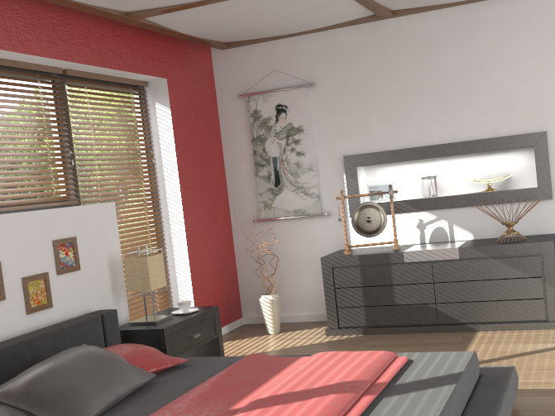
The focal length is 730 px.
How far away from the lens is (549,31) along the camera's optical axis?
5.36 m

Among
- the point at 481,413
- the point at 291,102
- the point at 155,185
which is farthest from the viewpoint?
the point at 291,102

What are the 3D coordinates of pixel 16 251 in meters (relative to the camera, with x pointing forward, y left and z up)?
(3.95, 1.38, -0.23)

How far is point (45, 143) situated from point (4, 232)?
3.08ft

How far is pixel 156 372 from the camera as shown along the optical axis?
369 cm

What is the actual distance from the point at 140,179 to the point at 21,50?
5.28 ft

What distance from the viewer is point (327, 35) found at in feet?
19.8

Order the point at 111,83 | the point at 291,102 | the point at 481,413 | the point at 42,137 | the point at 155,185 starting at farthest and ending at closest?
1. the point at 291,102
2. the point at 155,185
3. the point at 111,83
4. the point at 42,137
5. the point at 481,413

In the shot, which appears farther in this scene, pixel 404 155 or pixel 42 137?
pixel 404 155

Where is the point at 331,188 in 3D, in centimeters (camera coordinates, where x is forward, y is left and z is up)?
(611, -45, 16)

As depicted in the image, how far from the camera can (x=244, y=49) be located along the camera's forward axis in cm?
632

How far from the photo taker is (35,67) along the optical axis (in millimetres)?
4620

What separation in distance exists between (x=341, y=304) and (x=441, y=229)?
3.34ft

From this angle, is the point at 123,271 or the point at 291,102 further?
the point at 291,102

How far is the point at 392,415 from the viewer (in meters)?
2.64

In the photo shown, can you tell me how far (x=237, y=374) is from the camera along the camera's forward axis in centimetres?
337

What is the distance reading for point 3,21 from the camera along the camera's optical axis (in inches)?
165

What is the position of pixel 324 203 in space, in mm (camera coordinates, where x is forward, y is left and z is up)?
(6139, -396, 34)

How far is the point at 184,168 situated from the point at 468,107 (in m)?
2.27

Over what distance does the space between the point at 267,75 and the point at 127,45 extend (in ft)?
4.53

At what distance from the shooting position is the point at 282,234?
6.31 meters

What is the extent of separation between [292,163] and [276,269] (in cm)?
93
